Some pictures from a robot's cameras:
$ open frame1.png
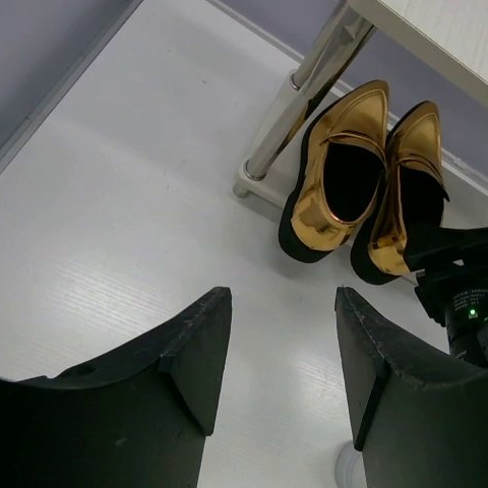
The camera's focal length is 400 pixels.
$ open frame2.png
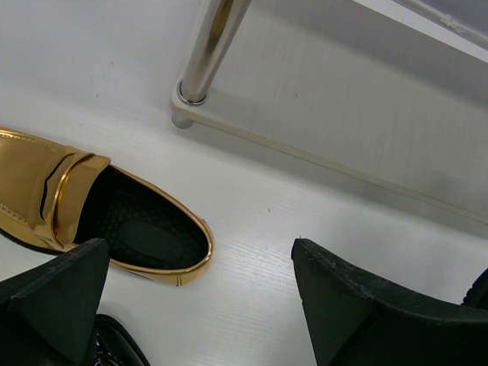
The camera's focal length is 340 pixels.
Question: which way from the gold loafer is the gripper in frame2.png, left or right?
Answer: right

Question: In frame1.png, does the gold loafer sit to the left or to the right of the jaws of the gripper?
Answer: right

